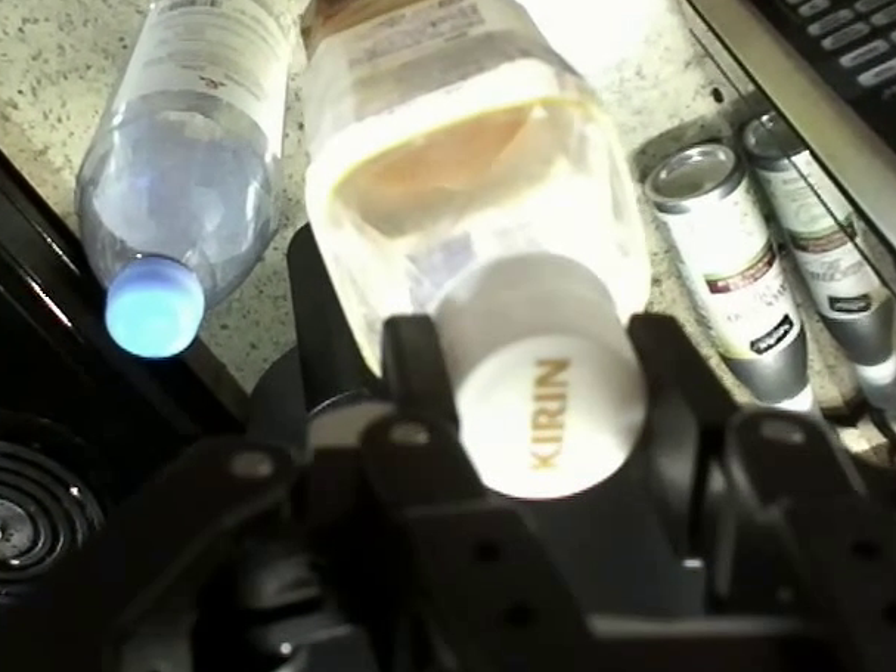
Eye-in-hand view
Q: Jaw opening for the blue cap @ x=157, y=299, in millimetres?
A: 32
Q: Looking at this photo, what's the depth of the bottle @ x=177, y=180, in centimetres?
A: 38.8
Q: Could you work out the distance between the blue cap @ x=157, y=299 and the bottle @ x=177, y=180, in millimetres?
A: 53
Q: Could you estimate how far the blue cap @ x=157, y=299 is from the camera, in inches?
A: 14.0
